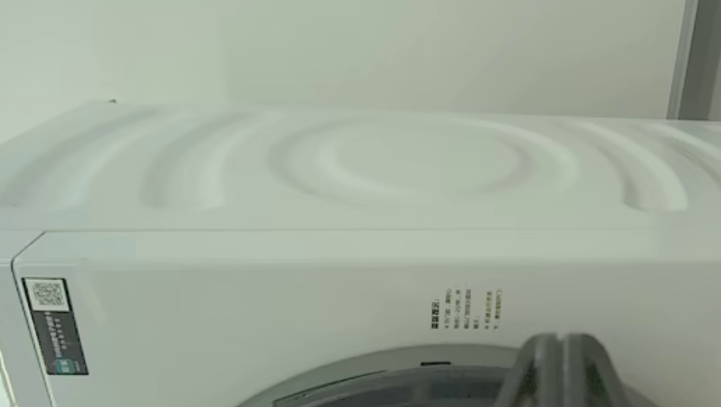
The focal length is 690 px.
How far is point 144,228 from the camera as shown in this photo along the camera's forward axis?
0.430m

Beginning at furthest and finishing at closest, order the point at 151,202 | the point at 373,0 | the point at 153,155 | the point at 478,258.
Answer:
the point at 373,0 > the point at 153,155 > the point at 151,202 > the point at 478,258

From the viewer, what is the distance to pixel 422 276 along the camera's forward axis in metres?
0.396

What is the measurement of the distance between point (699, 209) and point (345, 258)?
25.5 centimetres

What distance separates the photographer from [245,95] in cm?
93.9

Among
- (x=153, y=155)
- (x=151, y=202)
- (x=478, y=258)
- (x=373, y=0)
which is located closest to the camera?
(x=478, y=258)

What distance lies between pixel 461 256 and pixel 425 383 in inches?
2.98

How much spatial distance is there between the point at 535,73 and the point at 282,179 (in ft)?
1.750

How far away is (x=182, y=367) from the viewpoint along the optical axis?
420 millimetres

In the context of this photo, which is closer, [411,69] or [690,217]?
[690,217]

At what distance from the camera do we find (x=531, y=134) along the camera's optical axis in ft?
2.059

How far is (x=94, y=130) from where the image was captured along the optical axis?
0.595 metres

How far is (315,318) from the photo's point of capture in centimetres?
40.8

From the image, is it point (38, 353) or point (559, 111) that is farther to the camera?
point (559, 111)

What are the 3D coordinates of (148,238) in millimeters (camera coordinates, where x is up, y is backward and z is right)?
(-21, -421, -115)

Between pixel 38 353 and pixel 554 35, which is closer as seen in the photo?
pixel 38 353

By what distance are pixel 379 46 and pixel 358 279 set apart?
1.862ft

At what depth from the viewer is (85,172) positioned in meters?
0.513

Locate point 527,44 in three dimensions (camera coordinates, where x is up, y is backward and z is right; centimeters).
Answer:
(21.0, -90.7, 21.6)

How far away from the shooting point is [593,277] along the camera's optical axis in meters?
0.391

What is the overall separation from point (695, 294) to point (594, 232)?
7.5 centimetres

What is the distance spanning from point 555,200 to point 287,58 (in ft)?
1.732

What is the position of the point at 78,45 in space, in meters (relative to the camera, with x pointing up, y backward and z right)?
(0.180, -0.924, -0.320)
